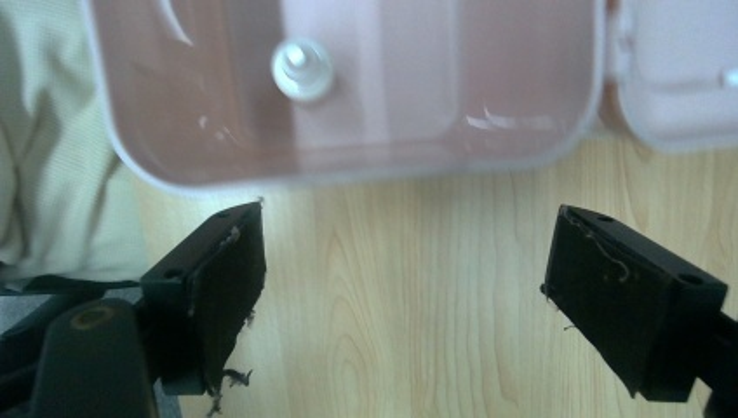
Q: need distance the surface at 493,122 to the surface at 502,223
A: Roughly 72mm in a straight line.
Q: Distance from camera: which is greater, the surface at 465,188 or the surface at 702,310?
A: Looks like the surface at 465,188.
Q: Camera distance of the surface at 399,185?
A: 254mm, roughly.
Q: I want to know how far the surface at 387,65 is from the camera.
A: About 236mm.
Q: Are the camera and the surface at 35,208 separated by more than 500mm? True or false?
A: False
